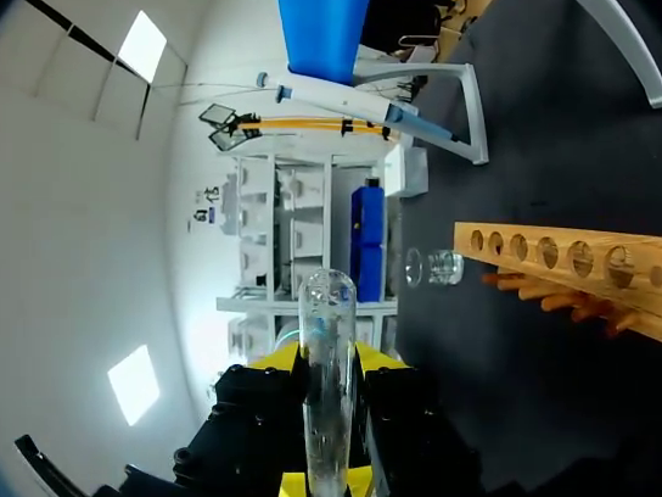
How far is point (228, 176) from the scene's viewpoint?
7.519 ft

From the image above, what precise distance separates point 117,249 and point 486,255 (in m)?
2.371

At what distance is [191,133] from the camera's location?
223.7cm

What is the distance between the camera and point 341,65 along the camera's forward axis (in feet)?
0.659

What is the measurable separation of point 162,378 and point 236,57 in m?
3.636

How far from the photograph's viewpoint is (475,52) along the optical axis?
0.260 metres

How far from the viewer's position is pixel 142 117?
1.667 m

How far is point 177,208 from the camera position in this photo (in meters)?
2.306

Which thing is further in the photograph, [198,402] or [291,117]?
[198,402]

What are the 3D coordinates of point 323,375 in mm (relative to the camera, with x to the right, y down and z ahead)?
(-3, 47, 86)

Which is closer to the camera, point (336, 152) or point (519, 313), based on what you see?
point (519, 313)

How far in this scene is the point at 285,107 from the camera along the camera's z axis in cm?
222.2

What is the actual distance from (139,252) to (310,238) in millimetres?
1631

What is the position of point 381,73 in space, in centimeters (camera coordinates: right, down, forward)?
(6.7, -23.2, 27.9)

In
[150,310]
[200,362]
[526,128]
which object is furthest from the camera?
[200,362]

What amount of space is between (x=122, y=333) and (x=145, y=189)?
1.339 m

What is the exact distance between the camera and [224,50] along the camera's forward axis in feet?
7.096
